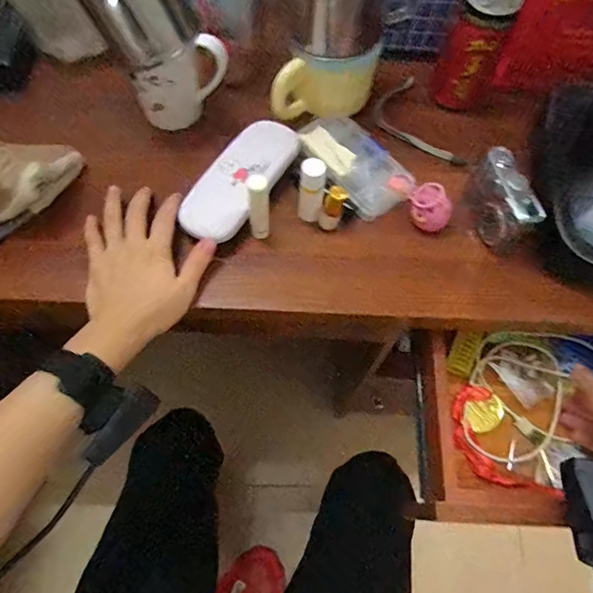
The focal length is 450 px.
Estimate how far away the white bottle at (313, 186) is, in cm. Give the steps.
Edges: (313, 157), (309, 223)
Actual size ≈ 6.3 cm
Size in the image = √((313 - 309)² + (223 - 157)²) = 66 px
Depth = focal length × actual size / size in the image = 450 × 6.3 / 66 = 43.0 cm
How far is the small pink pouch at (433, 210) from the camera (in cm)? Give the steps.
Edges: (429, 182), (429, 233)
Actual size ≈ 5.2 cm
Size in the image = 233 - 182 = 51 px
Depth = focal length × actual size / size in the image = 450 × 5.2 / 51 = 45.9 cm
